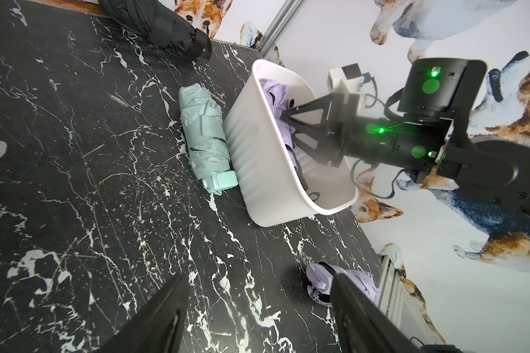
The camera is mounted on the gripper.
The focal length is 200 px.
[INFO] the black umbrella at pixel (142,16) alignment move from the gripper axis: left 19 cm, then up 15 cm
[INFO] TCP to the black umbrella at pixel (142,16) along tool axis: 32 cm
